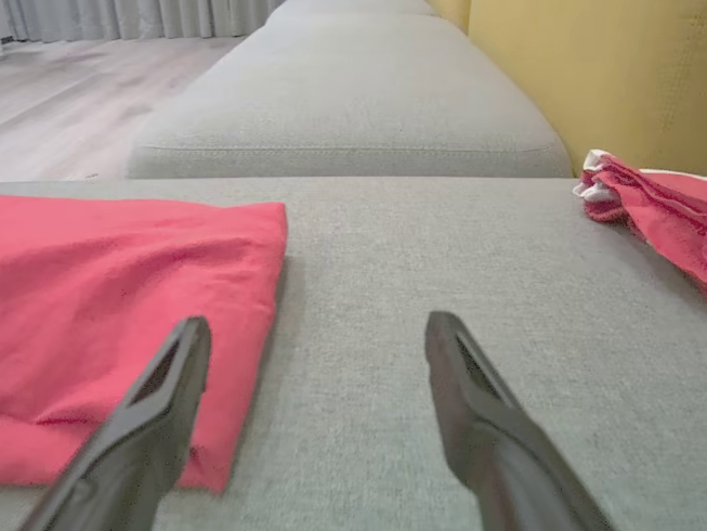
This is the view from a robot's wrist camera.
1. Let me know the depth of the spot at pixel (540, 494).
7.1 cm
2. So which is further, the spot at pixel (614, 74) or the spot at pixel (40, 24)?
the spot at pixel (40, 24)
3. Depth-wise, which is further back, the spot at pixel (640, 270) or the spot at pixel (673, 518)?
the spot at pixel (640, 270)
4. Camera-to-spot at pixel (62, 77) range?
251.6 cm
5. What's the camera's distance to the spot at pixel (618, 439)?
20.4 cm
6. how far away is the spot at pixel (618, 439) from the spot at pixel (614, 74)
53.6 cm
